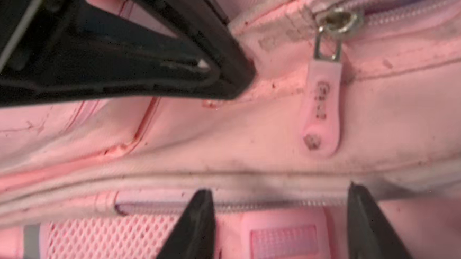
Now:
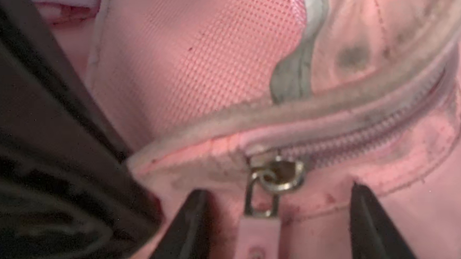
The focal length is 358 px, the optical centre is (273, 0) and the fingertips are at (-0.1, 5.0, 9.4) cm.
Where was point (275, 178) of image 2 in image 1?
[336, 26]
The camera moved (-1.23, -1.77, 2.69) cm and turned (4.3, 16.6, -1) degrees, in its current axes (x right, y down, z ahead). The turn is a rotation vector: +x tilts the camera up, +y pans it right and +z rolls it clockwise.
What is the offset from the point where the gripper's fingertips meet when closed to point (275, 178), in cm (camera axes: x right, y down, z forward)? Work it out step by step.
In image 1: (336, 26)
Lens distortion: small, but non-square pixels can throw off triangulation
Depth ≈ 8.5 cm
Right of the camera ≈ 0.0 cm
Down from the camera ≈ 3.9 cm
From the fingertips = (right, down, depth) − fingertips = (0.0, 3.9, 8.5) − (-0.1, 5.0, 9.4) = (0.1, -1.1, -0.9) cm
If I closed now, would that point be between the fingertips? maybe
